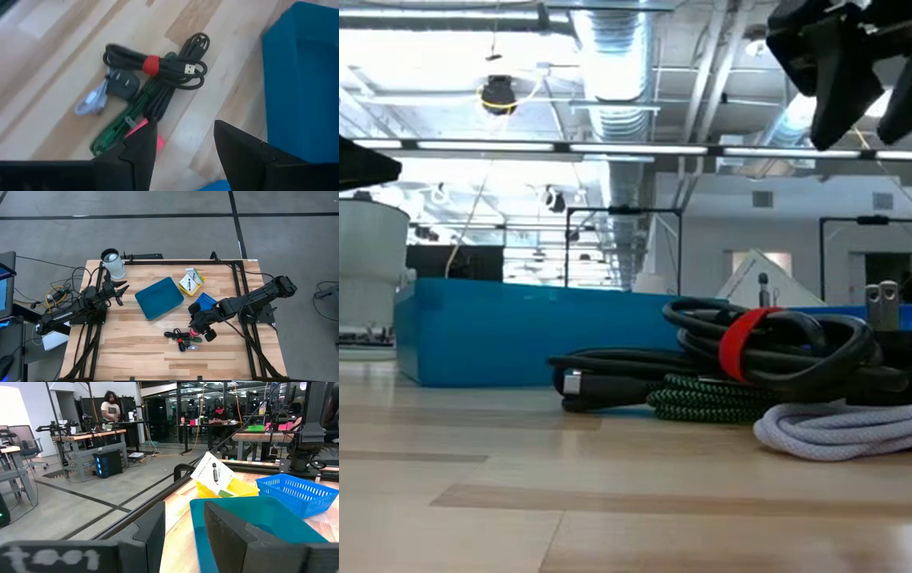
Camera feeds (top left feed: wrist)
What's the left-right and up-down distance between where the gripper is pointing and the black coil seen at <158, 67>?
0.024 meters to the left, 0.016 meters up
